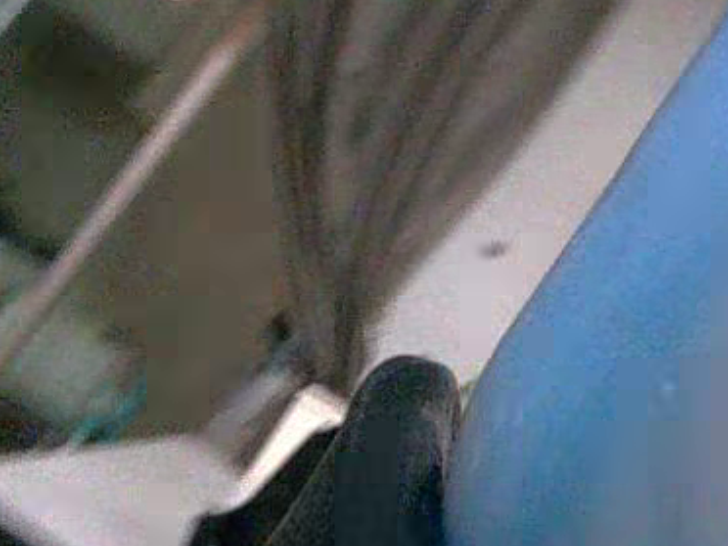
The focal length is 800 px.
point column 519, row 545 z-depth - 6 cm.
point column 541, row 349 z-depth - 6 cm.
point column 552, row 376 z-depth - 6 cm.
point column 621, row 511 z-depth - 6 cm.
